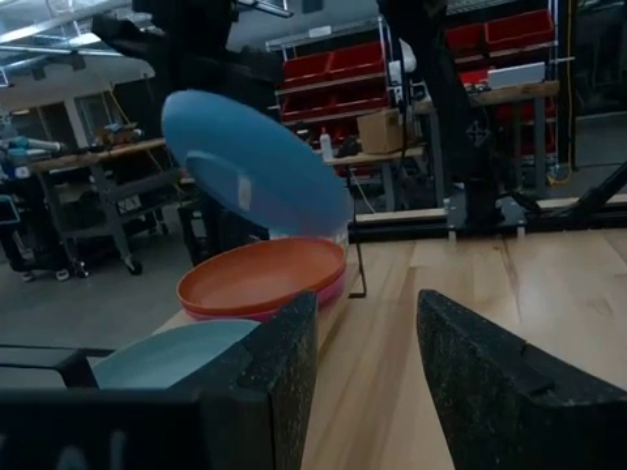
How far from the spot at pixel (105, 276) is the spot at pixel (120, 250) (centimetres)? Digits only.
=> 30.7
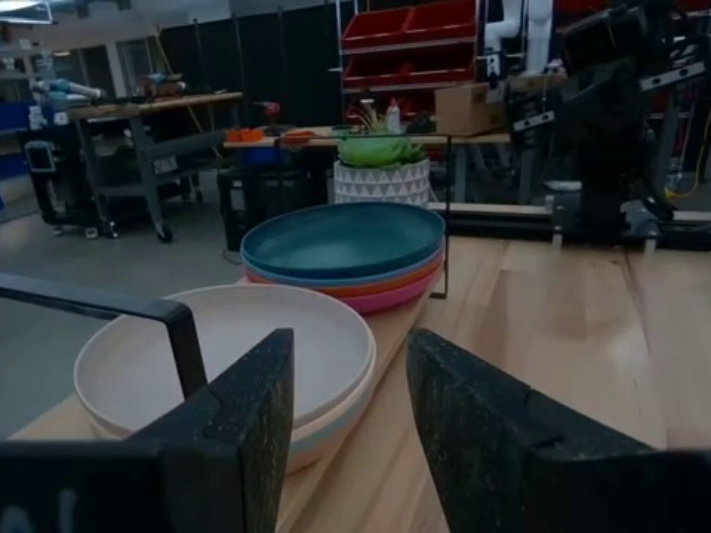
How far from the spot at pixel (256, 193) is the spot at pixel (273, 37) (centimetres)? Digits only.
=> 212.2
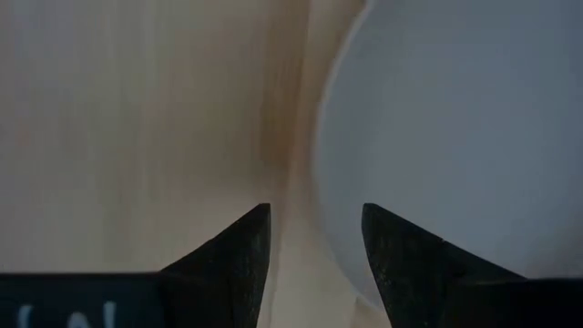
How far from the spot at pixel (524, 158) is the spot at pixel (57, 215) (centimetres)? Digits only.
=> 22.1
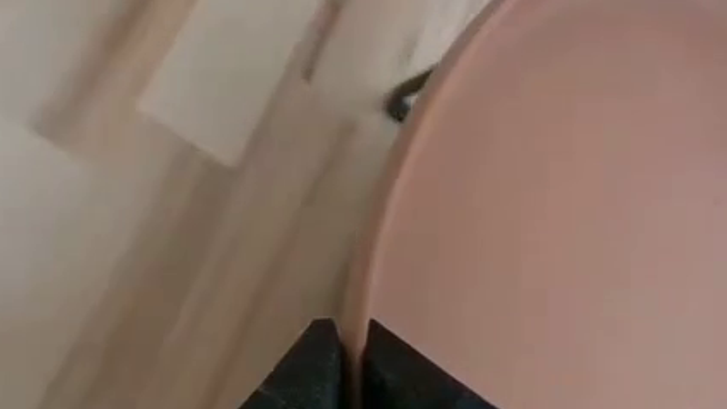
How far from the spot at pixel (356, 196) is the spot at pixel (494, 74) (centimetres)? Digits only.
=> 11.4
